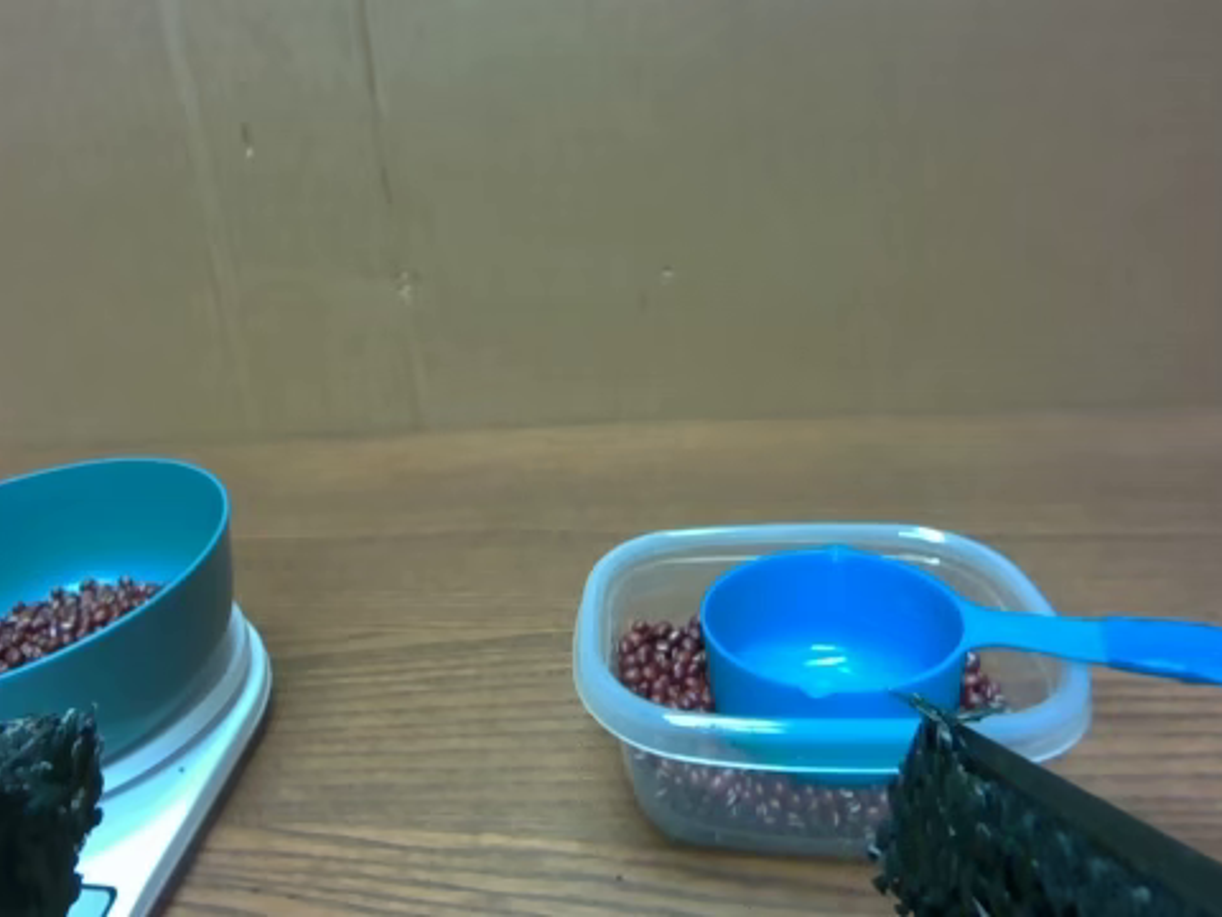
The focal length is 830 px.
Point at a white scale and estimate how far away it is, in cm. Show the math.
Pixel: (169, 775)
Opposite edges: (134, 749), (215, 797)
Size in the image = sqrt((215 - 134)^2 + (797 - 749)^2) = 94 px
Physical size ≈ 3.6 cm
Depth = focal length * physical size / size in the image = 830 * 3.6 / 94 = 31.8 cm
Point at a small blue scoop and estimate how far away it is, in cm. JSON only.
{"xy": [843, 632], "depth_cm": 32.1}
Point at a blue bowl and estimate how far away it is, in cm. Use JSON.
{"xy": [118, 518], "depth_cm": 39.2}
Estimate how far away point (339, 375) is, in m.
0.650
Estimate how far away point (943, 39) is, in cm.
49.9
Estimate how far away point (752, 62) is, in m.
0.519
